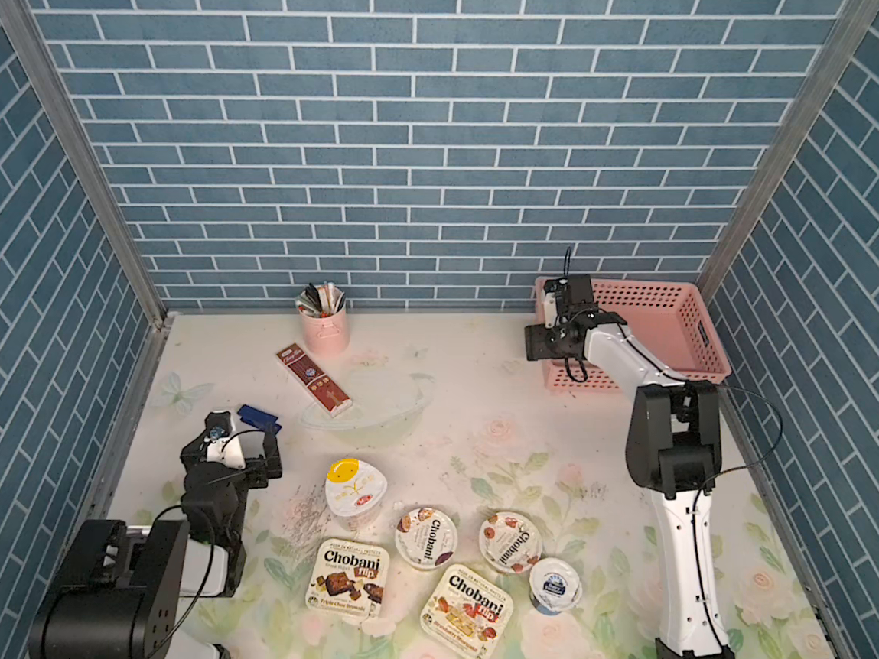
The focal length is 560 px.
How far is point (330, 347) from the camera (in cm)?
113.4
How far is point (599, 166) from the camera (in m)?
1.003
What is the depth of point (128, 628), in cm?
44.5
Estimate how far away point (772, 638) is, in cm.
81.7
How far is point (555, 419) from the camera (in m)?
1.079
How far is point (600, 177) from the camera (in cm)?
101.5
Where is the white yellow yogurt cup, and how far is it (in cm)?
(353, 487), 86.1 cm
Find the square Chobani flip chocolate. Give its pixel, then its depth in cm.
(346, 579), 82.6 cm
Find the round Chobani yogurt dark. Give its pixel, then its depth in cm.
(425, 537), 85.7 cm
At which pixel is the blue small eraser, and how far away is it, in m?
(249, 415), 1.040 m
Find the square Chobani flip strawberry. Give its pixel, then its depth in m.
(470, 614), 0.794 m
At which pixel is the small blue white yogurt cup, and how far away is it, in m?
(555, 584), 0.806 m
